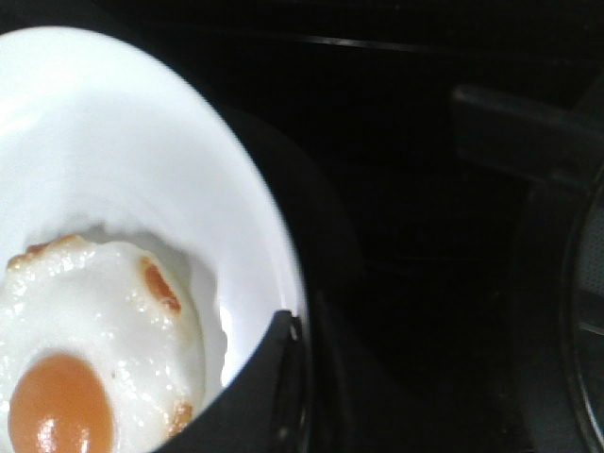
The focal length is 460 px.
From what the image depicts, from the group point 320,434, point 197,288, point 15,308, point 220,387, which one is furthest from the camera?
point 15,308

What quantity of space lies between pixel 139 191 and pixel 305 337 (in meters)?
0.089

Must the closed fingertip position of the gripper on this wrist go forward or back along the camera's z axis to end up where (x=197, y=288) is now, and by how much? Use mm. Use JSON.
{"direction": "forward", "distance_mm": 33}

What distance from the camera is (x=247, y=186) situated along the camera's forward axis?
140mm

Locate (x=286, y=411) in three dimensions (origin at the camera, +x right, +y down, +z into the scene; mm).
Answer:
(-2, 35, 83)

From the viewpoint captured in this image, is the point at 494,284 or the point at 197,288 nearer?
the point at 494,284

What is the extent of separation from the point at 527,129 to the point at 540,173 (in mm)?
22

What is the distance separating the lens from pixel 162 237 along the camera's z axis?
0.159 m

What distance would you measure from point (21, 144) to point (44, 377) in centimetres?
8.7

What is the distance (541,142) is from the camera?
4.63 inches

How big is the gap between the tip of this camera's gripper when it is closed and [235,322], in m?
0.034

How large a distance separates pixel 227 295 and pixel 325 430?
5.6 cm

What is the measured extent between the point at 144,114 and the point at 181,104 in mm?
17

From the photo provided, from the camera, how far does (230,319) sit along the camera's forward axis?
0.468 feet

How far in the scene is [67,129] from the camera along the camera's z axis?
0.565 feet

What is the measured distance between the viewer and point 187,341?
0.471 feet

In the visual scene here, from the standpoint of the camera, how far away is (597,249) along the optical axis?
11.3 centimetres

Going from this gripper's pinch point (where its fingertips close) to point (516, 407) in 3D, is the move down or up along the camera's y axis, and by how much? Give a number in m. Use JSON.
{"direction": "down", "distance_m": 0.019}

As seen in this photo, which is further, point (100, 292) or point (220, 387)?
point (100, 292)

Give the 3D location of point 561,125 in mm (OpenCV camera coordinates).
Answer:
(64, -22, 114)

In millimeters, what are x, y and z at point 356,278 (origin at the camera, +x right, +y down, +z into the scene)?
(18, 20, 144)

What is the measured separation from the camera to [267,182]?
0.520 feet

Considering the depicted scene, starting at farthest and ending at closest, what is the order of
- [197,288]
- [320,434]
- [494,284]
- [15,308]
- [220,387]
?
1. [15,308]
2. [197,288]
3. [494,284]
4. [320,434]
5. [220,387]

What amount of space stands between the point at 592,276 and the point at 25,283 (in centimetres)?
17.9

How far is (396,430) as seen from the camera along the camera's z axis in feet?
0.214

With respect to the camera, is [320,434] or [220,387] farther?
[320,434]

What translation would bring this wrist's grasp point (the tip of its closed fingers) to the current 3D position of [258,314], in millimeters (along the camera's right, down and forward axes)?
(-15, -3, 21)
